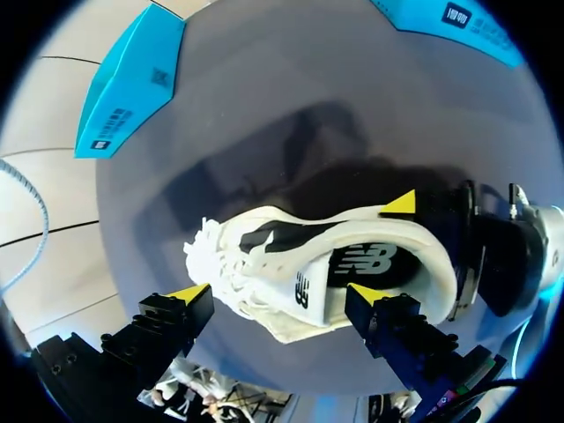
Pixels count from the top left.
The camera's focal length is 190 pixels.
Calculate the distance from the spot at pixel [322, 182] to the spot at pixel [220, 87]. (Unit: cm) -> It comes to 21.2 cm.
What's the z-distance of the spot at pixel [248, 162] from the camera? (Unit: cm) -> 22.7 cm or so.
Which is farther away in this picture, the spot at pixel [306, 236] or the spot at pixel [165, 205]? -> The spot at pixel [165, 205] is more distant.
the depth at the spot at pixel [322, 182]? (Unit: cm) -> It's about 20.1 cm away.
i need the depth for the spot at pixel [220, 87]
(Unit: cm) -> The spot at pixel [220, 87] sits about 22.5 cm away.
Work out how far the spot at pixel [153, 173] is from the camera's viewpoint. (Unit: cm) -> 29.5 cm from the camera.
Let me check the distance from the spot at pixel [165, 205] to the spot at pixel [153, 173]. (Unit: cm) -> 7.5 cm or so.
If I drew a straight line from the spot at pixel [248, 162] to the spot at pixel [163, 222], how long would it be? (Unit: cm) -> roughly 20.8 cm
